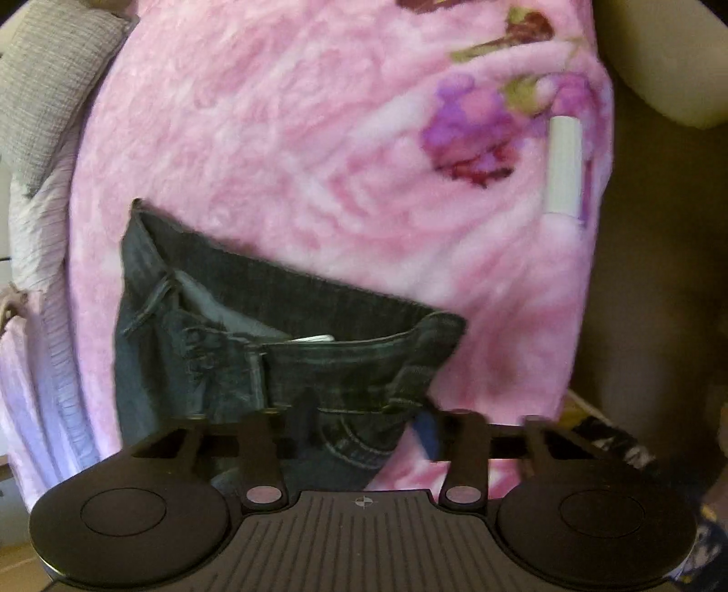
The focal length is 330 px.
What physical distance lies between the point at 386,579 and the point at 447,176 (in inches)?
6.65

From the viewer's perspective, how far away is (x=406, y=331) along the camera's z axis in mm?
175

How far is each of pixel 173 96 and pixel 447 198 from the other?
333 millimetres

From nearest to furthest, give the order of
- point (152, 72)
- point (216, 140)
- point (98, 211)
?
point (216, 140), point (152, 72), point (98, 211)

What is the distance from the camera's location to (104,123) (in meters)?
0.380

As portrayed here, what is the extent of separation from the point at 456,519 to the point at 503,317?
128 mm

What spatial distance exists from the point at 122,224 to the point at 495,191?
0.436 meters

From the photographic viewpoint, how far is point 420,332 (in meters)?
0.170

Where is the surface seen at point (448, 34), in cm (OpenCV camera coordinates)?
(5.2, -16.1, 14.2)

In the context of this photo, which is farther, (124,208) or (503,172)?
(124,208)

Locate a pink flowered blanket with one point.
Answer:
(319, 137)

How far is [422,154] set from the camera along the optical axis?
163mm

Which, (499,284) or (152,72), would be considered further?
(152,72)

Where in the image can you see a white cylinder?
(564, 164)

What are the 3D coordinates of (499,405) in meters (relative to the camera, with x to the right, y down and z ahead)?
(0.076, 0.053, 0.167)

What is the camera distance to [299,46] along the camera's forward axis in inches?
7.54

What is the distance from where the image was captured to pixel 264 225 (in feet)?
0.725

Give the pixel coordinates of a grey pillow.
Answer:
[41,91]

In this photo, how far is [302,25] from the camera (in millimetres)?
187

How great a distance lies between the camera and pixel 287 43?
19.6 centimetres
